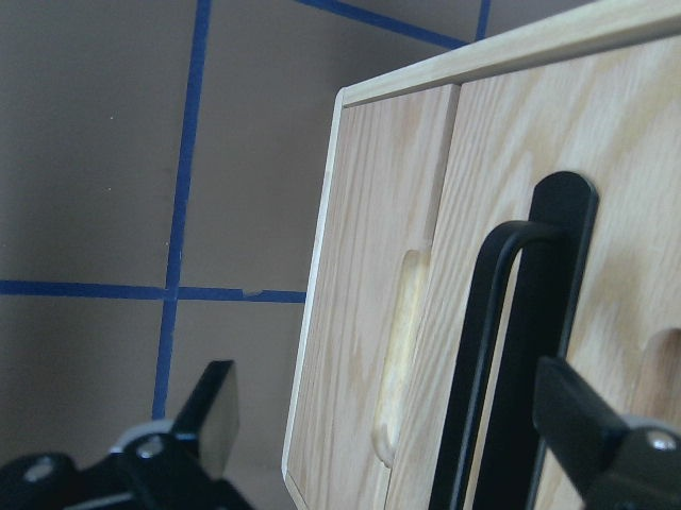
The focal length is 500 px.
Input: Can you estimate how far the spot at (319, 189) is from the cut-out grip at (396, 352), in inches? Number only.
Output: 6.9
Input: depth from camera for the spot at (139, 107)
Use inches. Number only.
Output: 13.7
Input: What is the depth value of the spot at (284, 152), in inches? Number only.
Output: 15.5
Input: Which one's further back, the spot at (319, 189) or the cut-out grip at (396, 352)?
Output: spot at (319, 189)
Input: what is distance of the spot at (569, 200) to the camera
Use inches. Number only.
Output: 7.3
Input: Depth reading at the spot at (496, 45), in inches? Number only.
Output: 9.2
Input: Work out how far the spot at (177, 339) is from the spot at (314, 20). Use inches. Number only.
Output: 10.6
